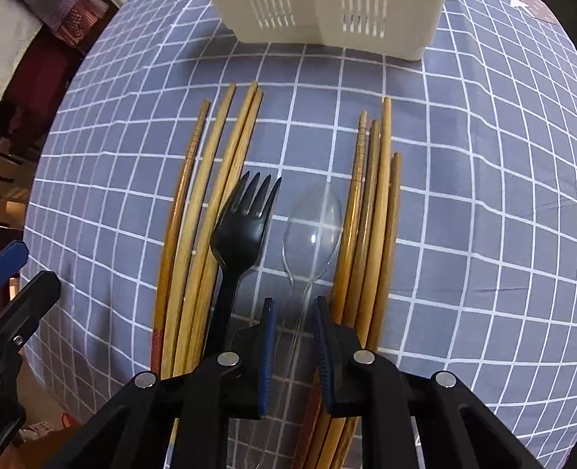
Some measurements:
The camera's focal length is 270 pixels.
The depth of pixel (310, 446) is 0.123 m.
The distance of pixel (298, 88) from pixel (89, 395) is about 0.310 m.
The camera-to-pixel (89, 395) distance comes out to 0.164 m.
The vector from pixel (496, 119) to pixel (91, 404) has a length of 0.409 m.
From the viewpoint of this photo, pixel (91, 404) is 0.163 m away.
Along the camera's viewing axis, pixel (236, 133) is 0.156 m out.
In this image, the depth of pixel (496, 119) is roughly 0.131 m.
